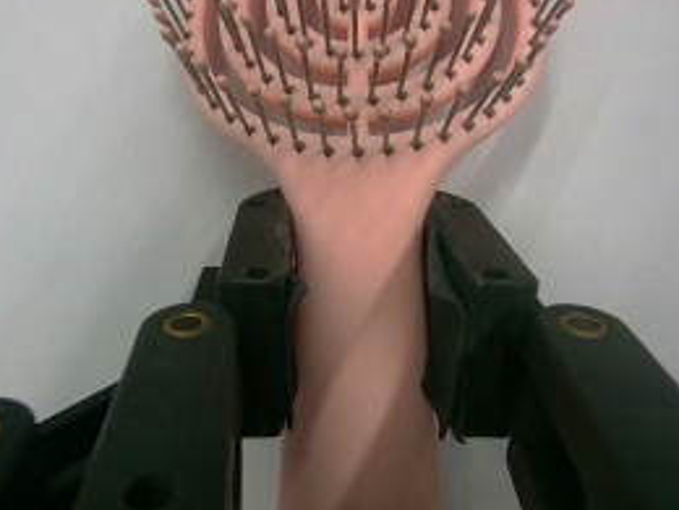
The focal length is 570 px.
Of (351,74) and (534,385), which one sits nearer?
(534,385)

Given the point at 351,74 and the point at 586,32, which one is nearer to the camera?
the point at 351,74

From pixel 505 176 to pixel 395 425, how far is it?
5.6 cm

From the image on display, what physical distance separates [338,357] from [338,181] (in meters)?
0.030

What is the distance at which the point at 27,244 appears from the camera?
115mm

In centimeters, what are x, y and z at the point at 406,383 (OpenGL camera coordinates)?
(1.1, -2.1, -9.3)

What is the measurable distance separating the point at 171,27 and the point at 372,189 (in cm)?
4.5

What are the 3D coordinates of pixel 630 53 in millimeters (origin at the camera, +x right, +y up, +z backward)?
(61, 42, -121)

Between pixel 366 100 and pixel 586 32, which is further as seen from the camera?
pixel 586 32

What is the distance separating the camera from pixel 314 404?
0.093 m

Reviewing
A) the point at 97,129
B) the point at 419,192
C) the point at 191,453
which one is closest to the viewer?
the point at 191,453

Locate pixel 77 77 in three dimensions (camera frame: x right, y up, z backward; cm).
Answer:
(-5.8, 3.9, -12.1)

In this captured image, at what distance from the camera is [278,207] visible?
0.100 meters

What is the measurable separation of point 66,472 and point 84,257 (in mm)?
58

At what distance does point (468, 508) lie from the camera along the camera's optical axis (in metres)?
0.098

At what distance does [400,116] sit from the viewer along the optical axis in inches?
3.95

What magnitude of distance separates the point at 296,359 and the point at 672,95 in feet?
0.310

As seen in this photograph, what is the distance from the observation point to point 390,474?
3.55 inches

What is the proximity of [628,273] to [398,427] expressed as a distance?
57 mm

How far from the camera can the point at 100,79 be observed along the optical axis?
0.121 meters

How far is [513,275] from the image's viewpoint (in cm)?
7.9

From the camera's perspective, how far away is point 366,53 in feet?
0.320

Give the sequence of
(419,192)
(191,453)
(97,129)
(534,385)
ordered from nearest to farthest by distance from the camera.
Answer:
(191,453)
(534,385)
(419,192)
(97,129)
